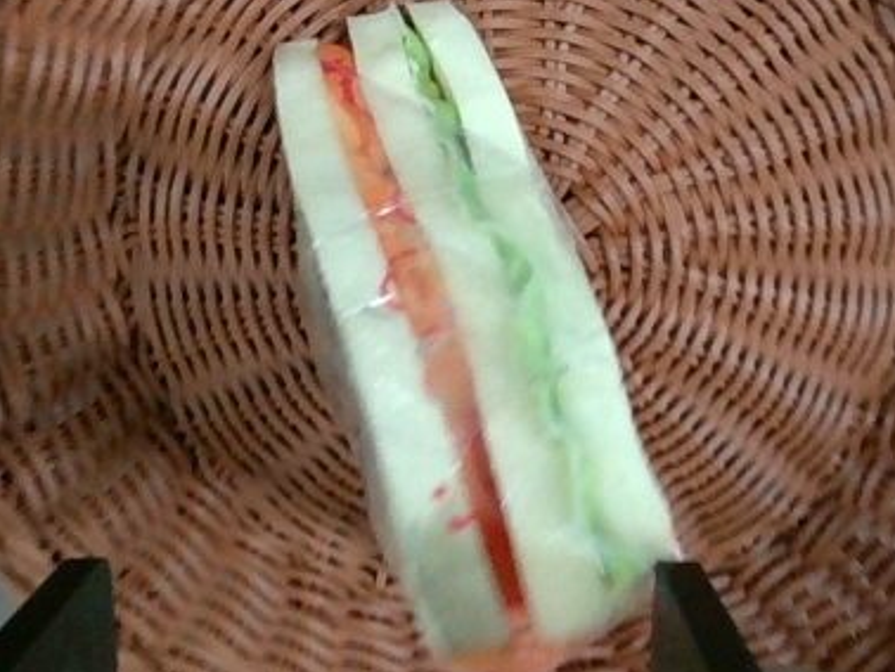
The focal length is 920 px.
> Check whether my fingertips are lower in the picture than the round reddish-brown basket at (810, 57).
yes
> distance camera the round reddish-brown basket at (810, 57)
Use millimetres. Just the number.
235
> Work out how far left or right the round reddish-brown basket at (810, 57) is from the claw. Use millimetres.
right 103
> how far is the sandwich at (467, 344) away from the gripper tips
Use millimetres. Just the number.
44
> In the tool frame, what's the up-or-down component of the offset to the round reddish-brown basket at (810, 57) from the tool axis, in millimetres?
up 97
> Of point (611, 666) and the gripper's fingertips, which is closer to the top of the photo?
the gripper's fingertips
